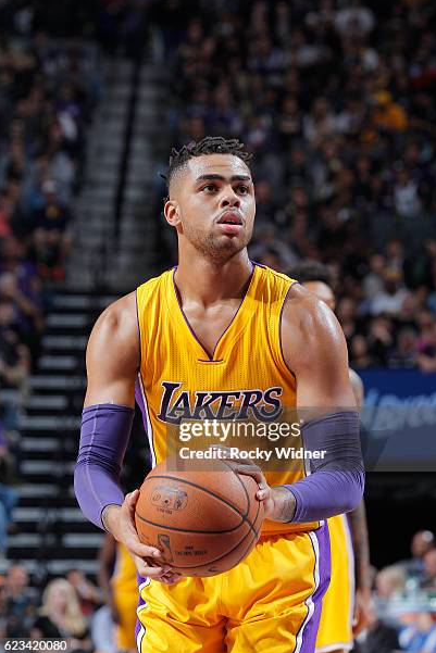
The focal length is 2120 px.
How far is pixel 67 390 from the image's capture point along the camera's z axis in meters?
19.7

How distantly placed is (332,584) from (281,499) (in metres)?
2.92

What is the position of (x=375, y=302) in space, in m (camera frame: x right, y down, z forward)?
(1.51, -0.23, 20.32)

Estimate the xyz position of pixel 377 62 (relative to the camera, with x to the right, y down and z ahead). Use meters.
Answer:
(1.96, -3.25, 26.01)

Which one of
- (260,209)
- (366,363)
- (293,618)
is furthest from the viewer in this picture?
(260,209)

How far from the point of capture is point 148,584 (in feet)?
22.1

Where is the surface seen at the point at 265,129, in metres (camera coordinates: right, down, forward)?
(0.54, -2.21, 23.79)

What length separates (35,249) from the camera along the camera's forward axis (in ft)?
72.7

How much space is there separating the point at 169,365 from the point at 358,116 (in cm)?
1790

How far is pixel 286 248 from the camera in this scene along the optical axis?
20539 millimetres

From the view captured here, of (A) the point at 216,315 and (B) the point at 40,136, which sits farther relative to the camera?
(B) the point at 40,136

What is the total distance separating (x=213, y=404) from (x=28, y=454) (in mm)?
13948

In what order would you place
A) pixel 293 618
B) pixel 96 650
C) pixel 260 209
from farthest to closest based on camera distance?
1. pixel 260 209
2. pixel 96 650
3. pixel 293 618

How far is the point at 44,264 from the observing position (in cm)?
2222

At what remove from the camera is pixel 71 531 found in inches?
750

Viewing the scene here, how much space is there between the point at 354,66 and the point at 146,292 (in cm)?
1882

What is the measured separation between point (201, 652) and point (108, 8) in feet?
73.5

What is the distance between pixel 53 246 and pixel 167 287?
49.8 ft

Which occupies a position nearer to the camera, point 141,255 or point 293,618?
point 293,618

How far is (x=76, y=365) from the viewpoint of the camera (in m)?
19.9

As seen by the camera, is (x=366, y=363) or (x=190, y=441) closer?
(x=190, y=441)

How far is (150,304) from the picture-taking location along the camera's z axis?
6.98m

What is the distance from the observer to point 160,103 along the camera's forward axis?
26906mm
